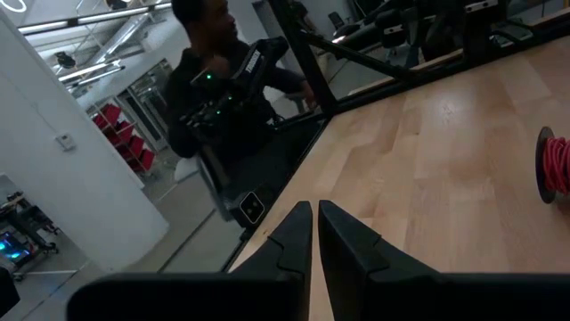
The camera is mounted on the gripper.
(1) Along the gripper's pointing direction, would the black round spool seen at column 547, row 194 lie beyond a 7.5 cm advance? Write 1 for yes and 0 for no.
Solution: 1
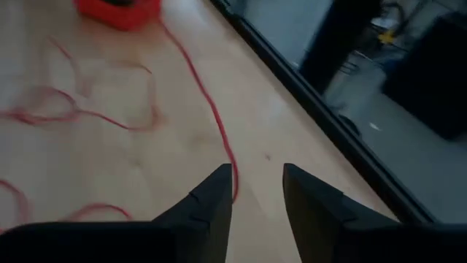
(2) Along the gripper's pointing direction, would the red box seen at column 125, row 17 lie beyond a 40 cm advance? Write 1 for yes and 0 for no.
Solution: 0
